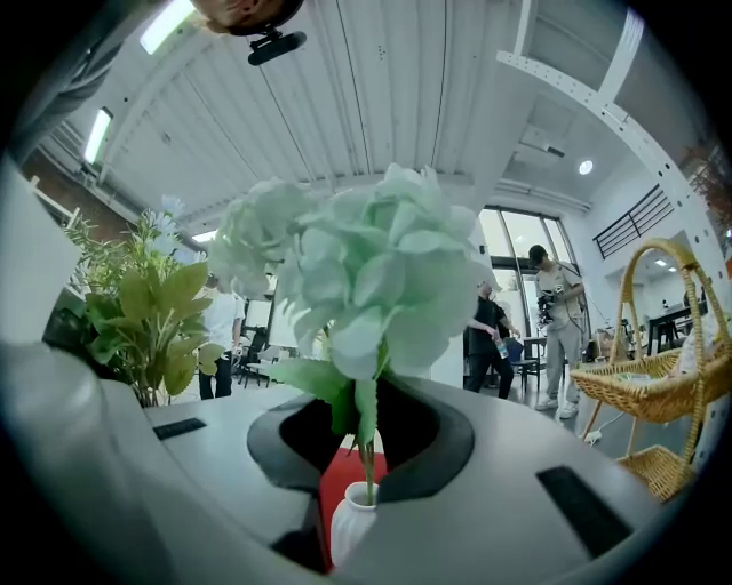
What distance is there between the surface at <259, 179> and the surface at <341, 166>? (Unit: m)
1.16 metres

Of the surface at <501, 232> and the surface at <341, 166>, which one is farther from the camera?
The surface at <501, 232>

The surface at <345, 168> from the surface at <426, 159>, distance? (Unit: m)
0.93 metres

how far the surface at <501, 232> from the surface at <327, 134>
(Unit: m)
4.31 metres

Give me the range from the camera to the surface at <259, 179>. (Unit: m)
1.88 metres

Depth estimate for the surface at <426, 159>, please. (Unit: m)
1.60 metres

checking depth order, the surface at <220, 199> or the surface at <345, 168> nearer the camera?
The surface at <345, 168>

